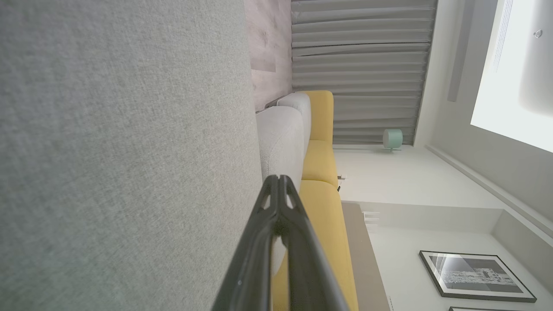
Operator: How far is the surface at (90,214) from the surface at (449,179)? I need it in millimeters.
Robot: It's about 3011mm.
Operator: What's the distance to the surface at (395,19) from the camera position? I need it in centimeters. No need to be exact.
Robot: About 289cm from the camera.
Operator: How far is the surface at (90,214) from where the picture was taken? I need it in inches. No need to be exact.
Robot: The depth is 4in.
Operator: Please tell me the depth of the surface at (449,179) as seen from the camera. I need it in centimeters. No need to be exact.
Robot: I'd say 232cm.
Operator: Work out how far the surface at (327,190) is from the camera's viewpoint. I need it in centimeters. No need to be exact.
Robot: That's 162cm.
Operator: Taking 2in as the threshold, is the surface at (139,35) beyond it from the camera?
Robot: Yep.
